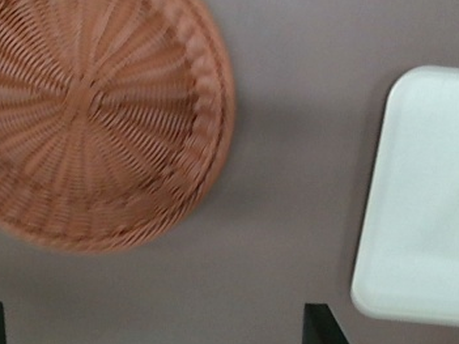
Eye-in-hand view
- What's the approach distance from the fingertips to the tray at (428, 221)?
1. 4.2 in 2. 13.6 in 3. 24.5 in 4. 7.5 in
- 2
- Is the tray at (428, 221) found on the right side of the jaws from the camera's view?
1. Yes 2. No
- 1
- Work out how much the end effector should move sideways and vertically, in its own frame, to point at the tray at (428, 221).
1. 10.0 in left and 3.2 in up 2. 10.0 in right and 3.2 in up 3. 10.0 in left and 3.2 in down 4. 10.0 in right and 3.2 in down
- 4
